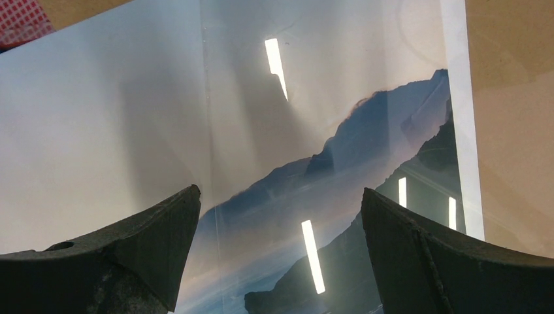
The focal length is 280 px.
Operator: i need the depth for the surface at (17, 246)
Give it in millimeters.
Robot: 141 millimeters from the camera.
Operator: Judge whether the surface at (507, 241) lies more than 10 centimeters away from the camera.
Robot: Yes.
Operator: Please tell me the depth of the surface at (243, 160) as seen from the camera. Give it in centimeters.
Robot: 15.5 centimeters from the camera.
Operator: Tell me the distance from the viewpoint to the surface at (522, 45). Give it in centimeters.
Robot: Approximately 17.6 centimeters.
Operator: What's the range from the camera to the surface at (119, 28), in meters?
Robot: Looks like 0.119 meters.
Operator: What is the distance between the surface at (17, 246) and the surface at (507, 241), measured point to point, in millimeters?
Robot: About 347 millimeters apart.
